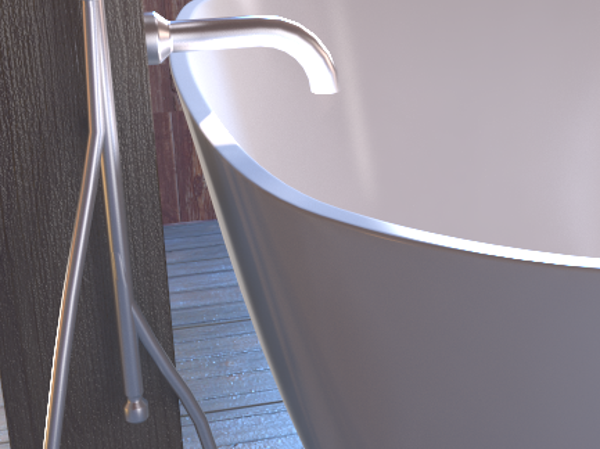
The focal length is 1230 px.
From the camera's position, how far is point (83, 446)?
56.1 inches

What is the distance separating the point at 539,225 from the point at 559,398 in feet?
5.36

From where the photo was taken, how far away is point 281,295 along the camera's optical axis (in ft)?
4.36

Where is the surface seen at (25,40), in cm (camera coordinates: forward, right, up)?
(127, -28, 19)

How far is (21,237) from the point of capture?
1335 millimetres

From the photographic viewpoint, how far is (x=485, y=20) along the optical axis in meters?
2.76

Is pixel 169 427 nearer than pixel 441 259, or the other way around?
pixel 441 259

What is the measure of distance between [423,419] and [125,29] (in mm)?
501

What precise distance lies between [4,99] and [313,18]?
151cm

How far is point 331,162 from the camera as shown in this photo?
8.83ft

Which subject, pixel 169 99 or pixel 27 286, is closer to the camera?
pixel 27 286

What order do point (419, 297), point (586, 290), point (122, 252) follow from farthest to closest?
point (122, 252)
point (419, 297)
point (586, 290)

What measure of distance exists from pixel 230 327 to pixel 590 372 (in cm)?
156

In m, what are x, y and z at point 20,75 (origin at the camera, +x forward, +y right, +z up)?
(1.28, -0.28, 0.15)

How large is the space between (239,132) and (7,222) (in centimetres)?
115

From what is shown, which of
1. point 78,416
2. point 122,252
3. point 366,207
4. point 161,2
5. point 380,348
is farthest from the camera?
point 161,2

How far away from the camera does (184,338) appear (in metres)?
2.51

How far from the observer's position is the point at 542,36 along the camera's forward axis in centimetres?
271

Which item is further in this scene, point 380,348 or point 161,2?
point 161,2

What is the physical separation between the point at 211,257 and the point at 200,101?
1377 millimetres

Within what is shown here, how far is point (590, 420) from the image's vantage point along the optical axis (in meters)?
1.08

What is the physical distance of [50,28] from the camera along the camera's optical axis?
1.27 meters

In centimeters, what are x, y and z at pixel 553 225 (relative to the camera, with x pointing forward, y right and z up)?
(267, 56, 0)
